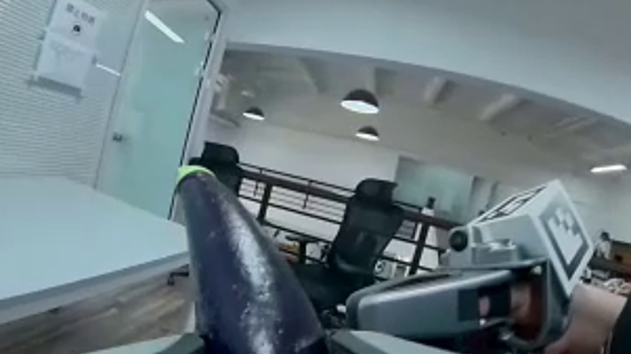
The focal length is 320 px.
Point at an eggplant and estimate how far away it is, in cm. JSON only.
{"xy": [250, 315], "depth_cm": 9.6}
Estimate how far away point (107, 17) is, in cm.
159.4
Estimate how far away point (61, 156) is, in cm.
155.4
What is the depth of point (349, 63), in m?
2.712
